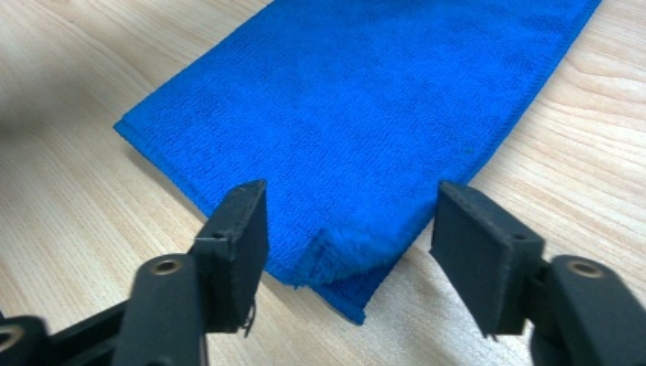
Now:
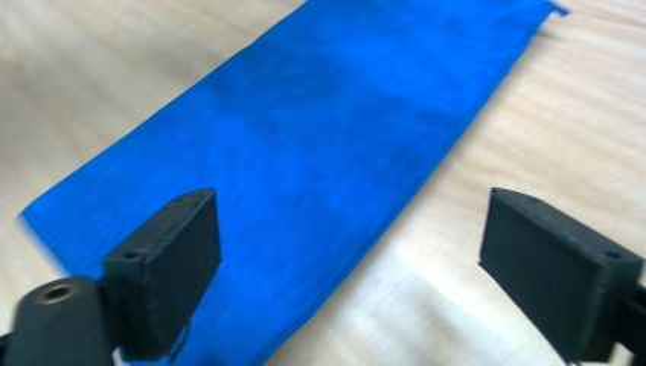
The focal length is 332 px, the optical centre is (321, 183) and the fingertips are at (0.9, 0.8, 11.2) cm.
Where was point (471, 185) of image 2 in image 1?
[590, 87]
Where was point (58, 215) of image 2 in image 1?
[156, 126]
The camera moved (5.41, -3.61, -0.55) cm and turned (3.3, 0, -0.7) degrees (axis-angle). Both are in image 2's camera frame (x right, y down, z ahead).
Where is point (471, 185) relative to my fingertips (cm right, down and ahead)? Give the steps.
Match in image 1: (590, 87)
Lens distortion: small
Without the rotation = (590, 87) rotated by (-3.3, 0, 0.7) degrees = (587, 111)
Disparity in x = 587 − 471 = 116 px
Pixels from centre = 587 − 321 = 266 px
Depth = (focal length × move right − pixels from centre × move ahead) / disparity = (332 × 5.41 − 266 × (-0.55)) / 116 = (1796.12 − (-146.3)) / 116 = 1942.42 / 116 = 16.7 cm
Right of the camera = (x − centre x) × depth / focal length = (471 − 321) × 16.7 / 332 = 7.5 cm
Down from the camera = (y − centre y) × depth / focal length = (185 − 183) × 16.7 / 332 = 0.1 cm
Offset = (right, down, depth) − fingertips = (7.5, 0.1, 16.7) − (0.9, 0.8, 11.2) = (6.6, -0.7, 5.5) cm
Between the fingers? no
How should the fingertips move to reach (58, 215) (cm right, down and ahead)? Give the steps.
Match in image 1: (156, 126)
Lens distortion: small
Without the rotation = (156, 126) rotated by (-3.3, 0, 0.7) degrees = (158, 144)
Disparity in x = 158 − 58 = 100 px
Pixels from centre = 158 − 321 = -163 px
Depth = (focal length × move right − pixels from centre × move ahead) / disparity = (332 × 5.41 − (-163) × (-0.55)) / 100 = (1796.12 − 89.65) / 100 = 1706.47 / 100 = 17.1 cm
Right of the camera ≈ -13.7 cm
Down from the camera ≈ 1.7 cm
Offset = (right, down, depth) − fingertips = (-13.7, 1.7, 17.1) − (0.9, 0.8, 11.2) = (-14.6, 0.9, 5.9) cm
Between the fingers? no
